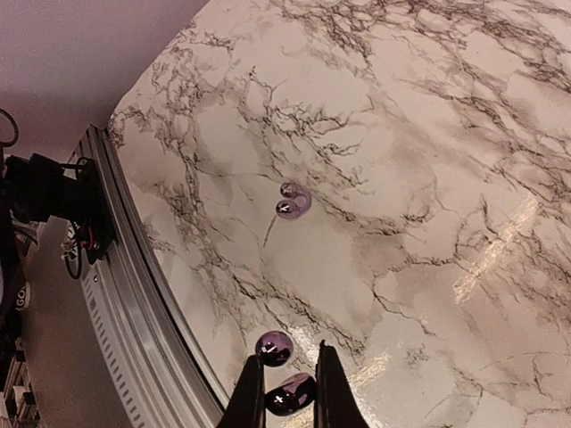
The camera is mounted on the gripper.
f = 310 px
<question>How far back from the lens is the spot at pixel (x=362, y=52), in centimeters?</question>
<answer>25.7 cm.</answer>
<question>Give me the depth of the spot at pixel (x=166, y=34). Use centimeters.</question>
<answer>50.6 cm.</answer>
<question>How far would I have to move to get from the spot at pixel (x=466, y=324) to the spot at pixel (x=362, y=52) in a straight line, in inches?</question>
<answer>9.6 in.</answer>
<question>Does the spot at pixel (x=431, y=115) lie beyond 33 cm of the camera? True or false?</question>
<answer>False.</answer>
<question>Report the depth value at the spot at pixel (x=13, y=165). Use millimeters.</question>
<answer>297 mm.</answer>
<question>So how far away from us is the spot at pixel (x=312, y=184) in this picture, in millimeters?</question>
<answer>247 mm.</answer>
